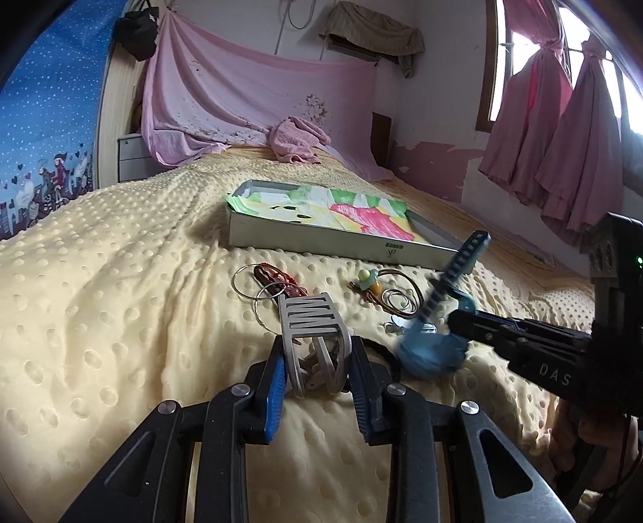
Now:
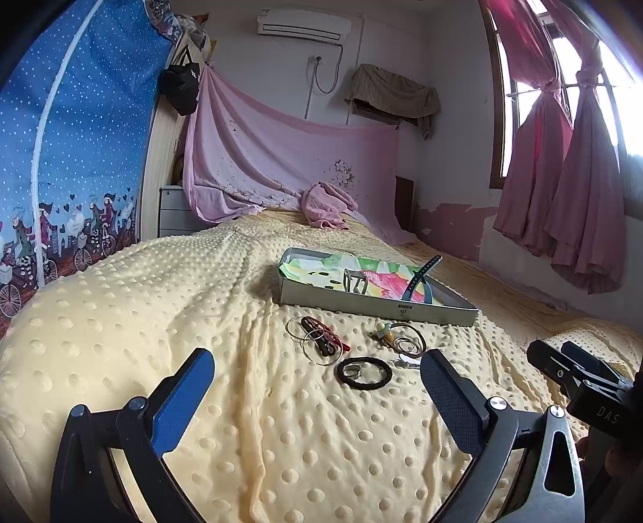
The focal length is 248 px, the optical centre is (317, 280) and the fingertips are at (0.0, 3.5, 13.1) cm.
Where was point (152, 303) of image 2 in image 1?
[48, 275]
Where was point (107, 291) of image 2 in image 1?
out of view
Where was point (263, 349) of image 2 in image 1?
[195, 320]
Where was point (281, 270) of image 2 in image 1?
[229, 203]
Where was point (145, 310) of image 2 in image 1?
[35, 288]
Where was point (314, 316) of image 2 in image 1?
[272, 263]
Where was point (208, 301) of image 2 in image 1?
[130, 255]
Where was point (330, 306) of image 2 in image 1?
[296, 246]
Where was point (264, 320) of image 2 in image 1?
[201, 273]
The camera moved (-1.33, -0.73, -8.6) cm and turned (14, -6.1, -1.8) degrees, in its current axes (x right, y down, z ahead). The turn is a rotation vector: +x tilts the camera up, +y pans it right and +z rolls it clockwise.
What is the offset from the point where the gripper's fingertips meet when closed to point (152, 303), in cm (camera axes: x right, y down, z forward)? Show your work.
Match in image 1: (48, 275)
Lens distortion: too large to triangulate
Estimated depth ~ 18.8 cm
Right of the camera ~ -15.0 cm
Down from the camera ~ 2.1 cm
Offset = (right, down, depth) - fingertips = (-15.0, 2.1, 18.8) - (0.0, 3.5, 13.1) = (-15.0, -1.4, 5.7) cm
Would closing now pinch that exact spot? no
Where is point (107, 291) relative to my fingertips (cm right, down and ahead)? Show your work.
Match in image 1: out of view, so can't triangulate
Estimated depth ~ 14.3 cm
Right of the camera ~ -16.5 cm
Down from the camera ~ 0.9 cm
Offset = (right, down, depth) - fingertips = (-16.5, 0.9, 14.3) - (0.0, 3.5, 13.1) = (-16.5, -2.6, 1.2) cm
Would closing now pinch that exact spot? no
